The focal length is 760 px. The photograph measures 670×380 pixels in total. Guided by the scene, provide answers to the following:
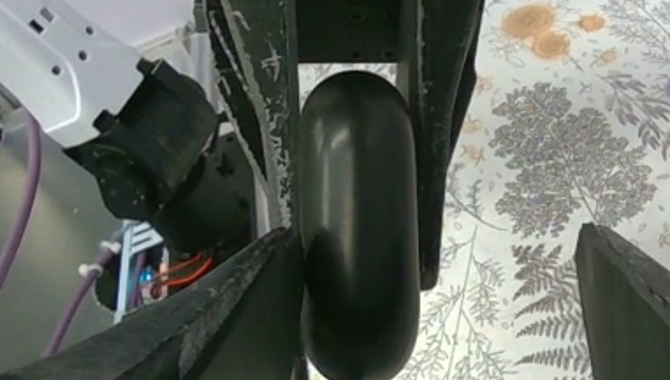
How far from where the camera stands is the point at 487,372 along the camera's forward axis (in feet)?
1.452

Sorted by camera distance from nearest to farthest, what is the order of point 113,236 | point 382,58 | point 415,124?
point 415,124 < point 382,58 < point 113,236

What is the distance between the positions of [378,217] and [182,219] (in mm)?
424

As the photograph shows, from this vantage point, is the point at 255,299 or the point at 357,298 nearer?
the point at 255,299

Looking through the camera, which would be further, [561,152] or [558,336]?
[561,152]

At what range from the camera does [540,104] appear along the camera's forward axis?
55.7 cm

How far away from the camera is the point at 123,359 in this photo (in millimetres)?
86

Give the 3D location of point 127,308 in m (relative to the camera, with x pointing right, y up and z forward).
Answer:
(-0.152, -0.088, 0.600)

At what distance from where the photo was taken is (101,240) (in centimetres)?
66.4

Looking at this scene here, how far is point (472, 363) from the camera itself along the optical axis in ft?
1.477

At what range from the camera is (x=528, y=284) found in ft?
1.533

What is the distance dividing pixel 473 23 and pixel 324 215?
6.1cm

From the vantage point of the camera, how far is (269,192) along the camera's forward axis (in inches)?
7.08

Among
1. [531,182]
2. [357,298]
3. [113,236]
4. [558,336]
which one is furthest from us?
[113,236]

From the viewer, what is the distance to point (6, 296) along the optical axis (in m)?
0.668

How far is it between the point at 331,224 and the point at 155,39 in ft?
2.419

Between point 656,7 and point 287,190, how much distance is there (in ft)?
1.636

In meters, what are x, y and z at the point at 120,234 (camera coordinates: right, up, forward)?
(-0.173, -0.036, 0.657)

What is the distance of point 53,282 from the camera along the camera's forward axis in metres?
0.653

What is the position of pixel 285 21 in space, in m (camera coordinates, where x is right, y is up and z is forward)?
(-0.010, 0.037, 0.167)

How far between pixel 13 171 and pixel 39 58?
1.170 ft

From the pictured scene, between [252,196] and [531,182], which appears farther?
[252,196]
